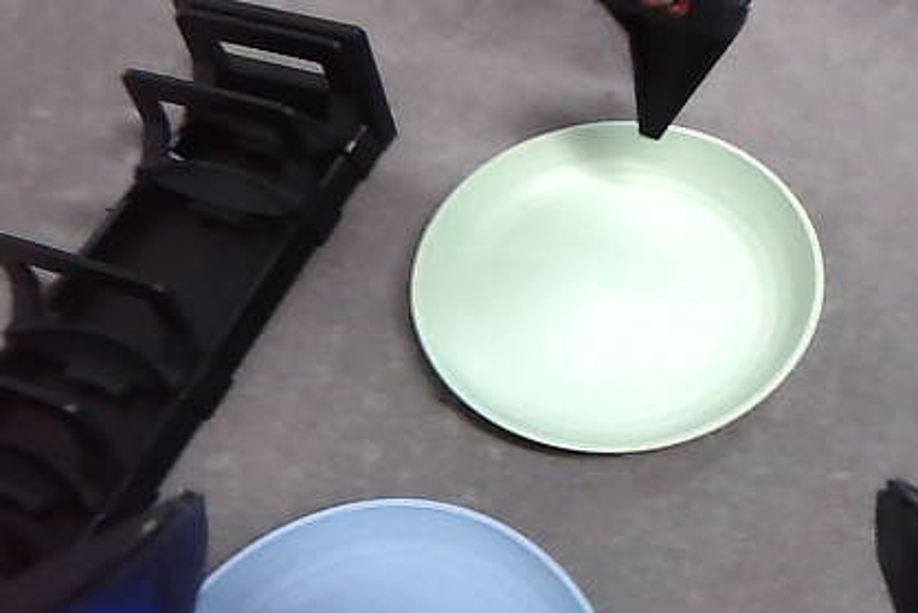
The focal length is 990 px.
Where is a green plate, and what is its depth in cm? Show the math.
Location: (618, 284)
Edge pixels: (411, 286), (822, 286)
Span in pixels = 822 - 411 = 411 px
Real span: about 20.3 cm
Distance from the camera = focal length * real span / span in pixels = 990 * 20.3 / 411 = 48.9 cm
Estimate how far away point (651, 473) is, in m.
0.453
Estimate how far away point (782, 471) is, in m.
0.446
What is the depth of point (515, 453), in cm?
46.6
